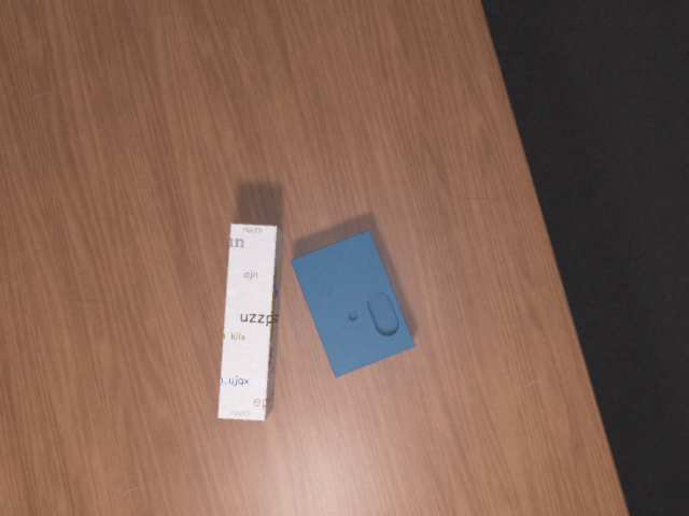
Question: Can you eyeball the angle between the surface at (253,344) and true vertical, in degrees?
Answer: 90

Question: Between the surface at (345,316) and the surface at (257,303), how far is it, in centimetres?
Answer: 7.1

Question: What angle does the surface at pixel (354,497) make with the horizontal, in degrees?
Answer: 0

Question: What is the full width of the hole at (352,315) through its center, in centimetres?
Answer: 0.8

